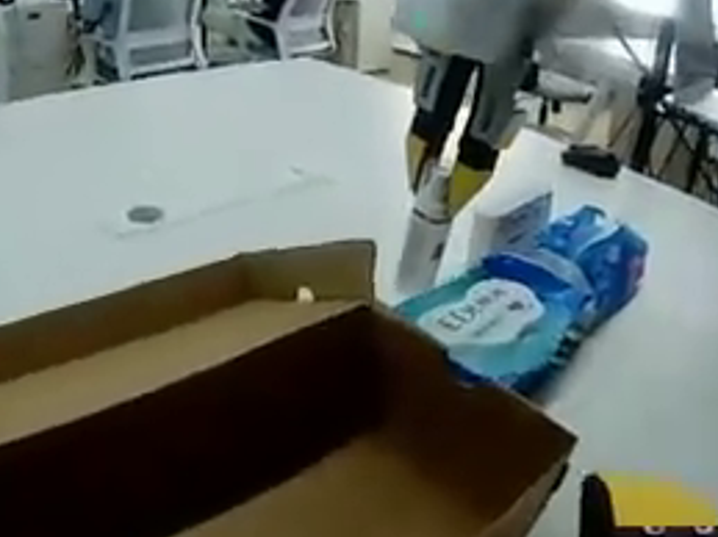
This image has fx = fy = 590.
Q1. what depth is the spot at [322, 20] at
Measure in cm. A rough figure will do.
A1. Looks like 303 centimetres.

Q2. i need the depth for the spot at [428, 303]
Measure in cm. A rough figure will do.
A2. The depth is 46 centimetres.

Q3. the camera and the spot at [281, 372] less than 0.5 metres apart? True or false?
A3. True

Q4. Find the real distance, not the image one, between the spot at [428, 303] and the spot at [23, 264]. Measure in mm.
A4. ~378 millimetres

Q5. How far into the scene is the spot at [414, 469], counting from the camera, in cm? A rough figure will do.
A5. 35 centimetres, roughly.

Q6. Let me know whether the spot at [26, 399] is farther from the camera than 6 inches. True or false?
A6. True

